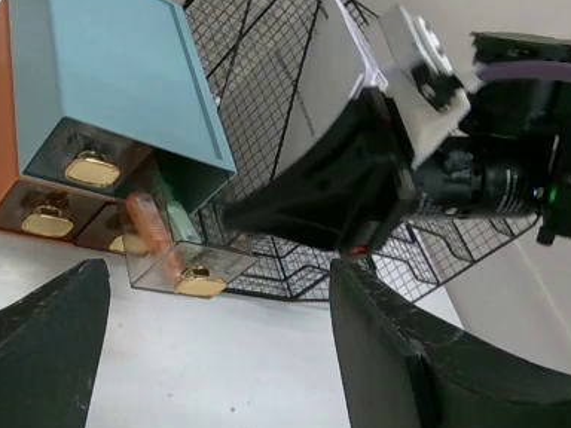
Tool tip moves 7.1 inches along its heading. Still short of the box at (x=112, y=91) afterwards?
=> yep
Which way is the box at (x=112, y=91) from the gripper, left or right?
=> left
